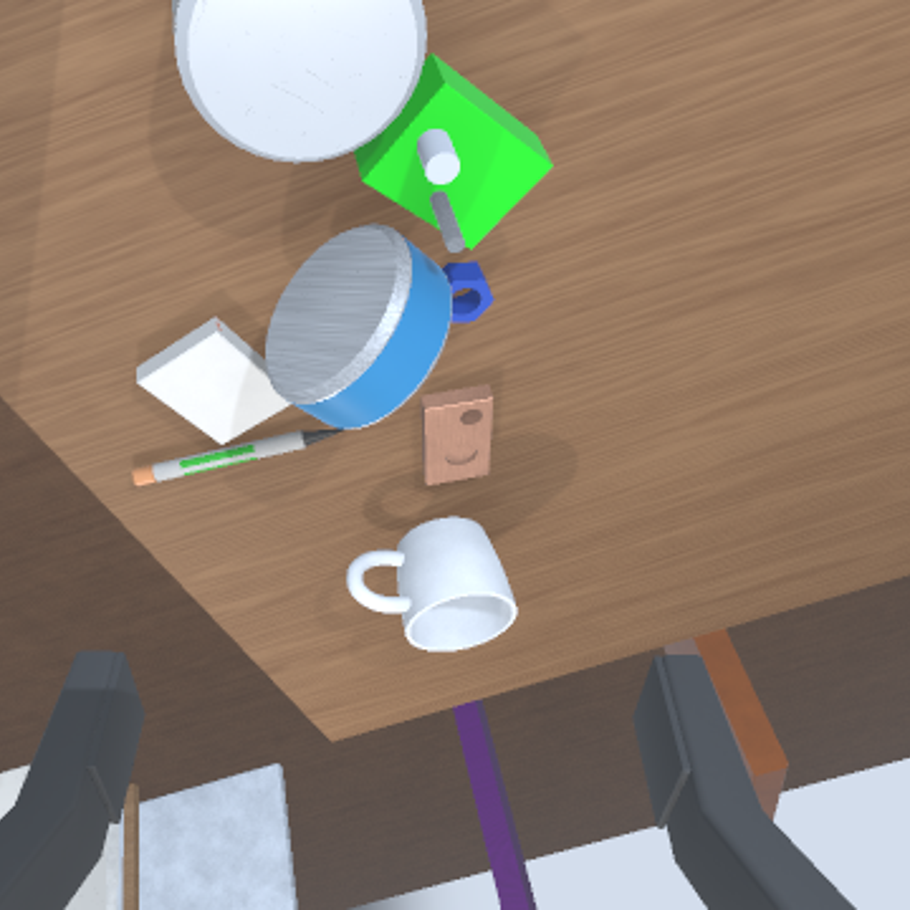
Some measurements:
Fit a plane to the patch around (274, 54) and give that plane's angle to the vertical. 90°
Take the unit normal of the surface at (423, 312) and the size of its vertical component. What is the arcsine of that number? 34°
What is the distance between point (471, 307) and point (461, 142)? 9.9 centimeters
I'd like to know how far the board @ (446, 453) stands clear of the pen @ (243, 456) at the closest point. 4.4 centimeters
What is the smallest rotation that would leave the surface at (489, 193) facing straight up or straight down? 0°
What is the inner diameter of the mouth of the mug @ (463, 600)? 6.7 centimeters
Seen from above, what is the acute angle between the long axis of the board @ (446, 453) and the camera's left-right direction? 89°
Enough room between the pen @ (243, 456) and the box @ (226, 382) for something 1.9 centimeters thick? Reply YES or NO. NO
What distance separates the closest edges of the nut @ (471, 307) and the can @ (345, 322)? 2.1 centimeters
